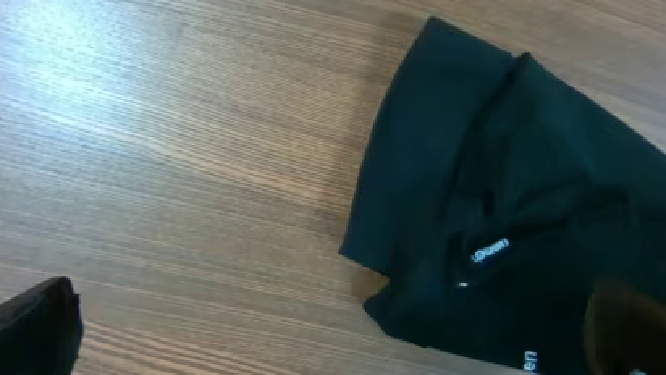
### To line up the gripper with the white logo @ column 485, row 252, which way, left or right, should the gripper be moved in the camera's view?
Right.

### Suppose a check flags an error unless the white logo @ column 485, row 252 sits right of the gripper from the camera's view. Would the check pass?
Yes.

